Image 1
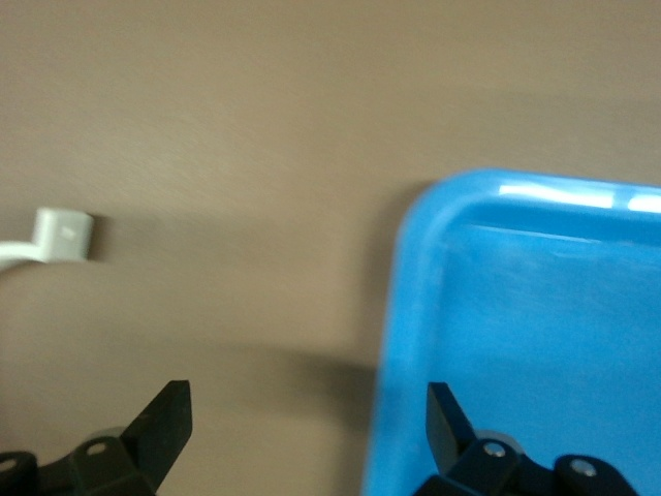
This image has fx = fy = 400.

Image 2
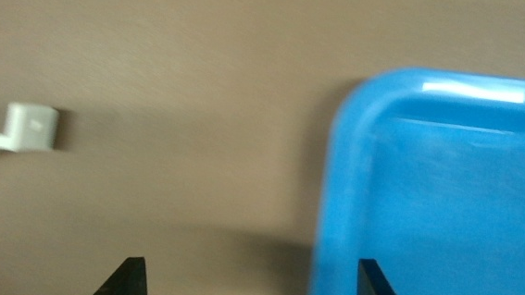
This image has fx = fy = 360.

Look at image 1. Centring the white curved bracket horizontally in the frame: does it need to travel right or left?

right

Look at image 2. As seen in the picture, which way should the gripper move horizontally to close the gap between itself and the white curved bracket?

left

